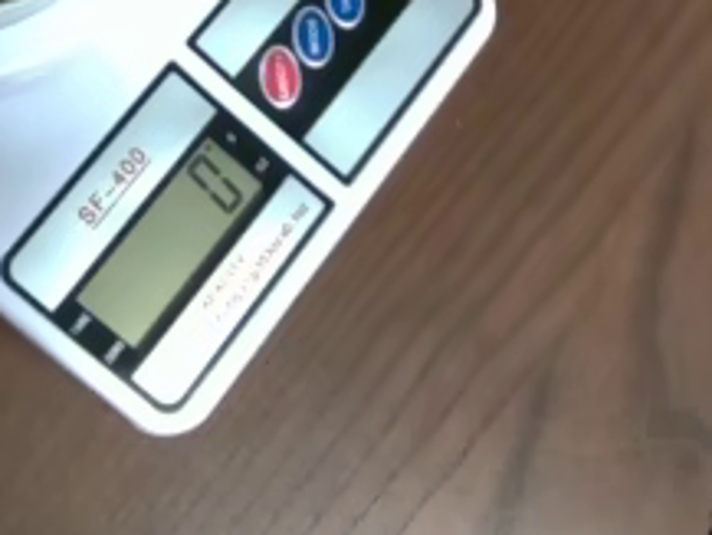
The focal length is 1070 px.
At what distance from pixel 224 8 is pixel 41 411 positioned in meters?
0.111

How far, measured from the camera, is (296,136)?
0.271 metres

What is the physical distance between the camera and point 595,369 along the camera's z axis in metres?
0.306

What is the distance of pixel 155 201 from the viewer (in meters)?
0.256

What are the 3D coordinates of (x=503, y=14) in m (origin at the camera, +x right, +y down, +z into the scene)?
(0.042, -0.074, 0.312)

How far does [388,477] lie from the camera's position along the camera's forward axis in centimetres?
28.5

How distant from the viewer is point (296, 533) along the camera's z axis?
0.905ft

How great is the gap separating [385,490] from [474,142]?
9.7 centimetres

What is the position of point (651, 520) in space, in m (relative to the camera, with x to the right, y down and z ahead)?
(0.077, 0.066, 0.305)

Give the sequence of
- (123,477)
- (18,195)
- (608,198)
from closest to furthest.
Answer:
(18,195) → (123,477) → (608,198)

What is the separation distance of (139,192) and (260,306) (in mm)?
41

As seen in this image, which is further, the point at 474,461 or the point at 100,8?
the point at 474,461

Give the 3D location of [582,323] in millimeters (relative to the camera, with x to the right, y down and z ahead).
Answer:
(61, 14, 307)

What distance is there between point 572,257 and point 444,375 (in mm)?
51

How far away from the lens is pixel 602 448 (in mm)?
304

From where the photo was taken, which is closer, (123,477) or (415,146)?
(123,477)

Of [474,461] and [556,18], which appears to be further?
[556,18]

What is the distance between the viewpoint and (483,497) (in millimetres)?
292

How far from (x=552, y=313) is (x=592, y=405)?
0.086ft

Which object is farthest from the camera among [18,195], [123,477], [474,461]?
[474,461]

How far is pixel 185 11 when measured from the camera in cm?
26.1

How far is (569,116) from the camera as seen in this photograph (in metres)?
0.314

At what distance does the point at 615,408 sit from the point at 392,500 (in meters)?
0.068
